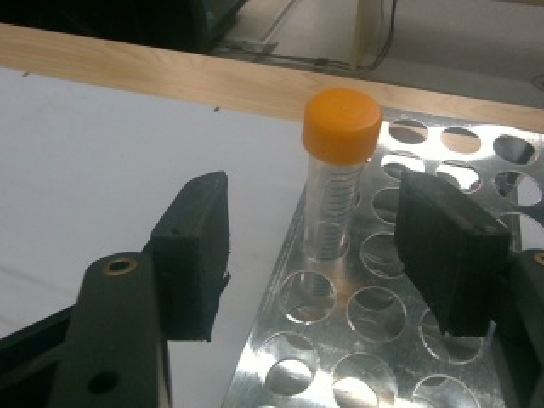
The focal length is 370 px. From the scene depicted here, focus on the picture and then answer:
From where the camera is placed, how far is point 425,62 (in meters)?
1.550

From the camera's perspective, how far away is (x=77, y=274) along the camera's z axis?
0.729 ft

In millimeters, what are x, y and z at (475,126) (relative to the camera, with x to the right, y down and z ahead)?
(99, -38, 175)

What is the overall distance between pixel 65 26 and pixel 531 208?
5.021ft

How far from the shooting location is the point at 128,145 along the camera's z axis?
0.946ft

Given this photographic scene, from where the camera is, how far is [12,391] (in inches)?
2.11

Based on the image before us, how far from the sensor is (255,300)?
0.203 metres

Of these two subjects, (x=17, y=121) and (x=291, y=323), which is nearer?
(x=291, y=323)

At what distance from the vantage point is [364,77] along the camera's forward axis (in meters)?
1.495

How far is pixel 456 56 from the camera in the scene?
1.564m

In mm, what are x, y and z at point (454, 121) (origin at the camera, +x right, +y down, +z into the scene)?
(90, -40, 177)

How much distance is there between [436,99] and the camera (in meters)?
0.334

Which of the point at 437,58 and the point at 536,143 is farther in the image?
the point at 437,58

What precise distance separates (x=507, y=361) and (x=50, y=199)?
0.277 meters

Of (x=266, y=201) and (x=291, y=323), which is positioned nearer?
(x=291, y=323)

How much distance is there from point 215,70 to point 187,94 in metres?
0.046

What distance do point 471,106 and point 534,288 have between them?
31.4cm

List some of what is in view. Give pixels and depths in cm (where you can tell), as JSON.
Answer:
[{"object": "perforated metal rack", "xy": [439, 170]}, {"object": "single orange-capped tube", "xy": [335, 170], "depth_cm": 10.3}]
